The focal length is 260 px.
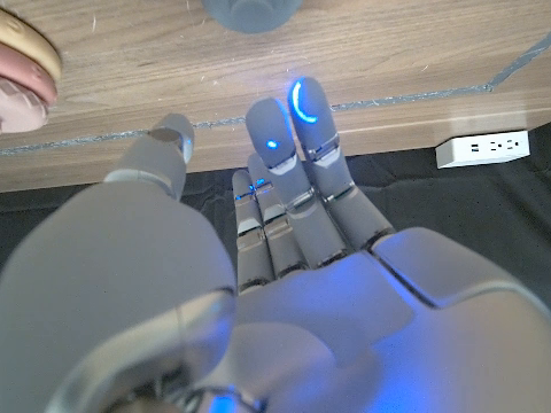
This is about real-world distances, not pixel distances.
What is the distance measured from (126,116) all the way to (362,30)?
27.5 centimetres

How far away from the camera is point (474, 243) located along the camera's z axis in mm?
524

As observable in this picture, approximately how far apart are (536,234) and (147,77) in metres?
0.708

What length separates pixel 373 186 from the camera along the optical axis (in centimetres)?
57.4

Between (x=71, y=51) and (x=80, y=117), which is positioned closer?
(x=71, y=51)

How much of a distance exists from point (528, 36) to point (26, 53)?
1.282ft

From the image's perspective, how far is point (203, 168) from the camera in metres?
0.583

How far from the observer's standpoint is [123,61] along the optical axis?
0.221 meters

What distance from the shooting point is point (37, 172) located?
529 millimetres

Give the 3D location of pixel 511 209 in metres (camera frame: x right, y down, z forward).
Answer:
(0.492, 0.006, 0.514)

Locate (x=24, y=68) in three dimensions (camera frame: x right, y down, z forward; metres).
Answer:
(-0.165, -0.084, 0.179)

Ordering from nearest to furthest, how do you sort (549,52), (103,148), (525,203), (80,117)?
1. (549,52)
2. (80,117)
3. (103,148)
4. (525,203)

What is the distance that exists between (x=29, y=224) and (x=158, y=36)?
75.2 cm

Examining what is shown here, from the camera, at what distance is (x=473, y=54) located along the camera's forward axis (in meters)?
0.240

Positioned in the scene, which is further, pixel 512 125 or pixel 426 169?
pixel 426 169

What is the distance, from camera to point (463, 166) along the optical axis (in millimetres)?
547

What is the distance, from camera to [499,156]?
0.489 meters

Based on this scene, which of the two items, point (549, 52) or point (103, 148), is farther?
point (103, 148)

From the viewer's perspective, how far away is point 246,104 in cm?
30.9

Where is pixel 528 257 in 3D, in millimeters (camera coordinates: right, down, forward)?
(510, 95, 493)

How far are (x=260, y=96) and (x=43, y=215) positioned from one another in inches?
27.91

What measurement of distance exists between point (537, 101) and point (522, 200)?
242mm

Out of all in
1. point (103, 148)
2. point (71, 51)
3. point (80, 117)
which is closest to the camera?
point (71, 51)
